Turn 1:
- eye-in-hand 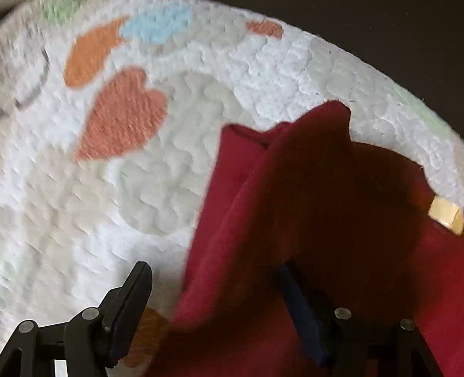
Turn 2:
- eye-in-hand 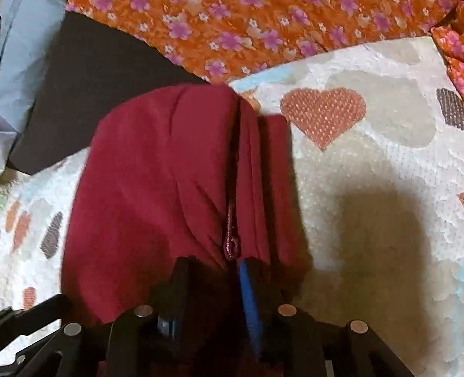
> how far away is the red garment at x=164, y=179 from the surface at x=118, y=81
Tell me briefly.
Looks like 29.5 cm.
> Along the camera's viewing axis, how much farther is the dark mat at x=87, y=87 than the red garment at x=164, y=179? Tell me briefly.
Close to 19.0 cm.
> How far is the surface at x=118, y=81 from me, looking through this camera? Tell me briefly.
Around 34.0 cm.
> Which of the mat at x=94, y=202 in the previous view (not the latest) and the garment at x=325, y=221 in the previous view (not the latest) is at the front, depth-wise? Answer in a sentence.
That would be the garment.
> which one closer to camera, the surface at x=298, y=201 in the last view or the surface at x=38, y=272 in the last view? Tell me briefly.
Should be the surface at x=298, y=201 in the last view.
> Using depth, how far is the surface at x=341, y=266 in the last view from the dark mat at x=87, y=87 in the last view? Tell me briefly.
Around 45.3 cm.
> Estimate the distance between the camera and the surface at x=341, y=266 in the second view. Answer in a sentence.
That's 13.7 cm.
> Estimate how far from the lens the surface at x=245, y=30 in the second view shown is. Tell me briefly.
Looks like 28.3 cm.
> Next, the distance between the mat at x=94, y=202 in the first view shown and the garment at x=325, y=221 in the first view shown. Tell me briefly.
Straight line: 15.7 cm.
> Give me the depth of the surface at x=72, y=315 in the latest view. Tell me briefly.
About 13.5 cm.
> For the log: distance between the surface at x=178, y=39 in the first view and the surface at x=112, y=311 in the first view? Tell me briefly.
roughly 22.0 cm
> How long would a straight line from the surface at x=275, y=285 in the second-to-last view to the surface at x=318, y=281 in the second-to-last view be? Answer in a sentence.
My estimate is 2.9 cm.
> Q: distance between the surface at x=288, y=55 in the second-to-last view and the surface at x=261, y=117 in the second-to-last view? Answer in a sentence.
I'd say 7.4 cm.
